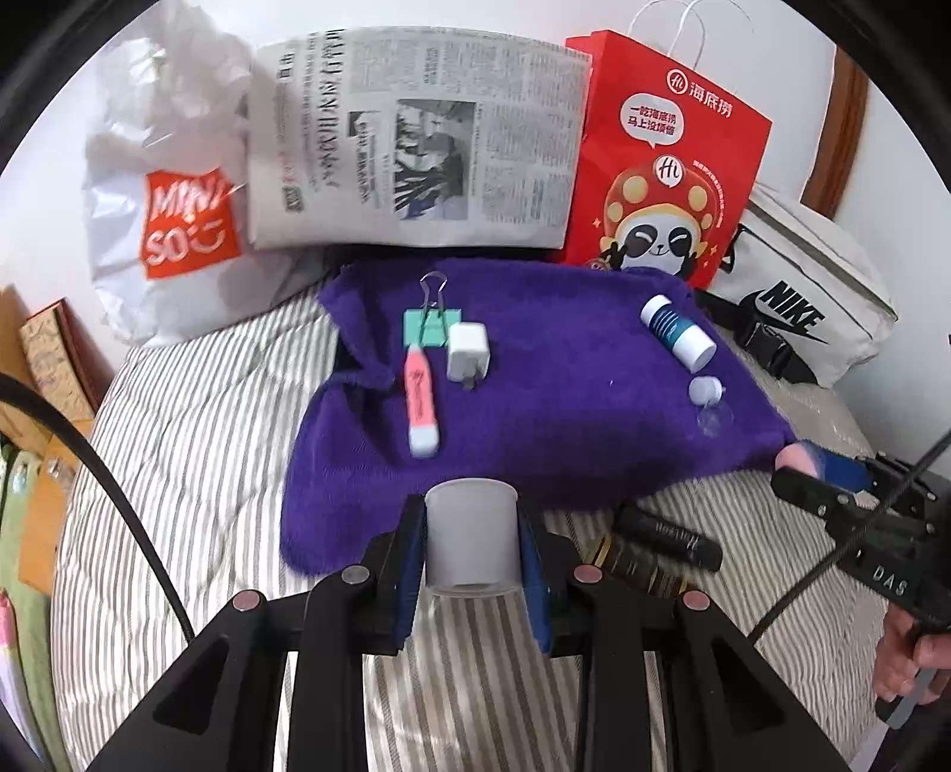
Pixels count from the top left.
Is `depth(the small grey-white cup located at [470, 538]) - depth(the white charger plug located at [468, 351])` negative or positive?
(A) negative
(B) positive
(A) negative

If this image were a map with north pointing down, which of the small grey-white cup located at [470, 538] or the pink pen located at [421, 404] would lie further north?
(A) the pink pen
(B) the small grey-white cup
(B) the small grey-white cup

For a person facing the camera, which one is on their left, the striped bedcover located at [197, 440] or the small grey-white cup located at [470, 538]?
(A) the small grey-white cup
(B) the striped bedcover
(A) the small grey-white cup

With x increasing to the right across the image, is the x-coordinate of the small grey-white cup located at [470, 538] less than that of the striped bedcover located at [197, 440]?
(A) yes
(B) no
(B) no

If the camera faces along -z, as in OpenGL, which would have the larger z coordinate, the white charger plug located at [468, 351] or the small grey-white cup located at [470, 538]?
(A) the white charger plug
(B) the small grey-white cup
(B) the small grey-white cup

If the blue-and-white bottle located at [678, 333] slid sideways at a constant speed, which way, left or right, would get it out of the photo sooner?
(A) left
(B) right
(B) right

